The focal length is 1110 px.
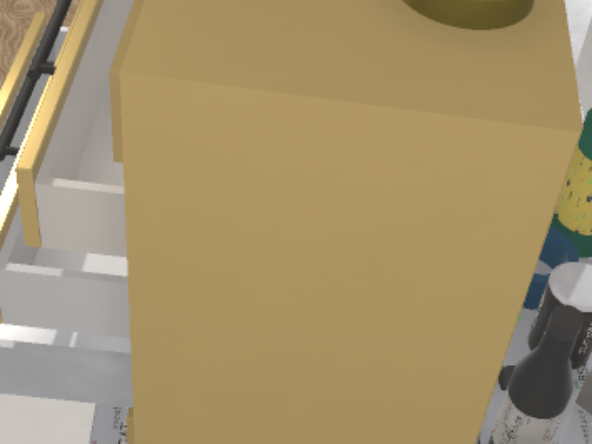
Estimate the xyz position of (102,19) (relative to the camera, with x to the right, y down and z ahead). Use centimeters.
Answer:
(-16.7, -17.6, 99.0)

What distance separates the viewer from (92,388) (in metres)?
1.005

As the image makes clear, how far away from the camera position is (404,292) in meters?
0.850

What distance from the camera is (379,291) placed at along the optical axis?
2.794 ft

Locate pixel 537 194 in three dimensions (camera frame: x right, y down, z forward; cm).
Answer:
(17.0, -2.0, 76.8)

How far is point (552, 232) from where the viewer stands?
132.4 cm

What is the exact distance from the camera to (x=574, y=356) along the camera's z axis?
1.210 meters

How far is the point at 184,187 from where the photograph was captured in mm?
794

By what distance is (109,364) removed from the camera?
97.9 centimetres

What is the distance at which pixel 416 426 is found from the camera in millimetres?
969

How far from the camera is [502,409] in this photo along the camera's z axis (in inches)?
42.37

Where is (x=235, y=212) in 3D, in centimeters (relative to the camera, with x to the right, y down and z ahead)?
(-4.3, -0.6, 80.7)
